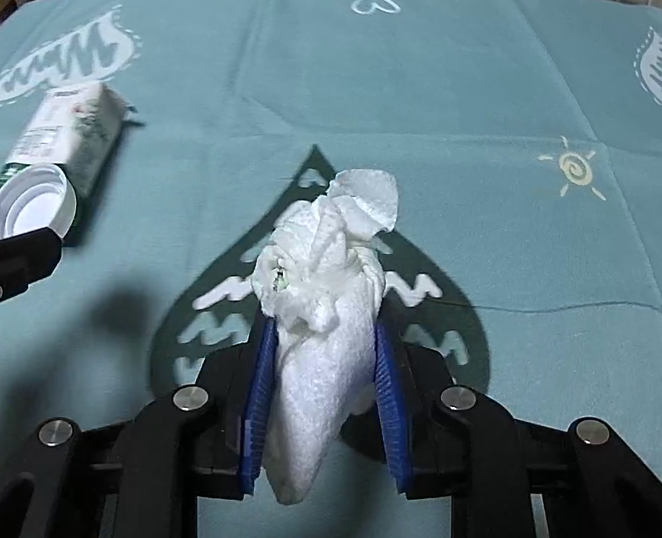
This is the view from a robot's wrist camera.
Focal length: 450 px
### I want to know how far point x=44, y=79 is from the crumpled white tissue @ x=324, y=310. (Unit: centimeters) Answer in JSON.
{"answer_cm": 36.3}

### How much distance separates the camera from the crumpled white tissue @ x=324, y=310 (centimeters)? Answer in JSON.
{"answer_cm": 10.4}

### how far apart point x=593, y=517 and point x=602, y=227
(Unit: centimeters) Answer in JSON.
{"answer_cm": 20.8}

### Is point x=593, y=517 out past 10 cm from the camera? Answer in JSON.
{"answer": false}

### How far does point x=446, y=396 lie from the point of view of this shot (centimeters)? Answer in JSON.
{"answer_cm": 8.0}

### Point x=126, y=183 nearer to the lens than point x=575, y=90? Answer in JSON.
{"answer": true}

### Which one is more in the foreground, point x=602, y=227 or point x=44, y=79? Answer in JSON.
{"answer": "point x=602, y=227"}

